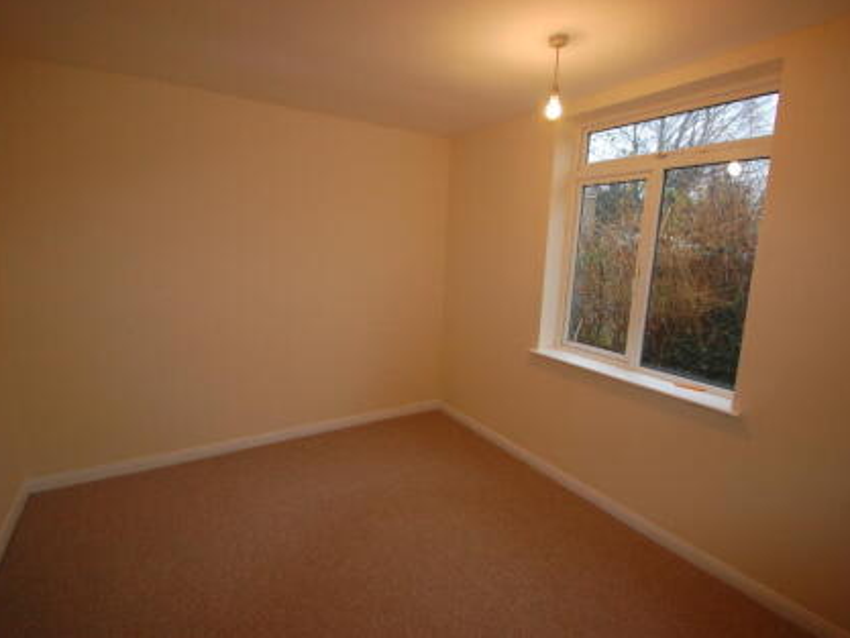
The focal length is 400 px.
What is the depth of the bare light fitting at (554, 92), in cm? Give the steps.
Opposite edges: (559, 32), (553, 121)
True size: about 39.5 cm
Size in the image = sqrt((559 - 553)^2 + (121 - 32)^2) = 89 px
Depth = focal length * true size / size in the image = 400 * 39.5 / 89 = 177.5 cm
